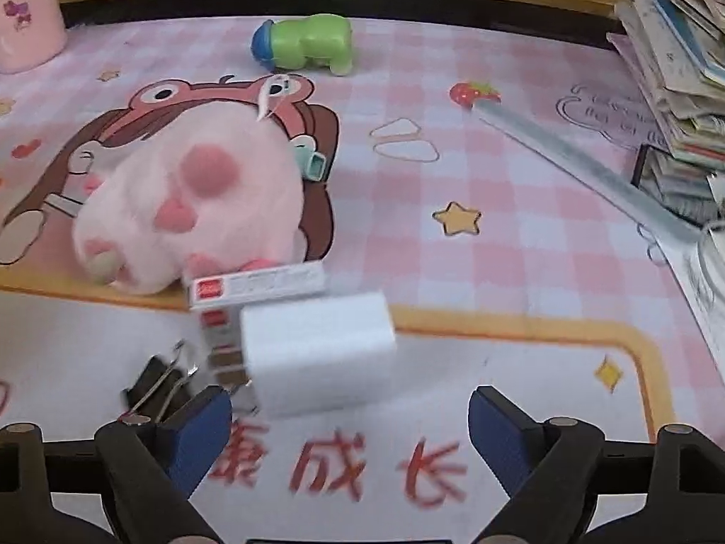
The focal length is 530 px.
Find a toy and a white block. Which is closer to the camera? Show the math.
Toy: pixel (321, 37), depth ≈ 36.8 cm
White block: pixel (316, 354), depth ≈ 17.3 cm
Comparison: 17.3 < 36.8
Closer: white block
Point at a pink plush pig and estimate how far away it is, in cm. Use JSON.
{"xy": [210, 197], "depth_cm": 20.1}
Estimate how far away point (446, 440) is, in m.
0.20
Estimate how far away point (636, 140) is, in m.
0.34
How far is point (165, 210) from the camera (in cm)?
20.3
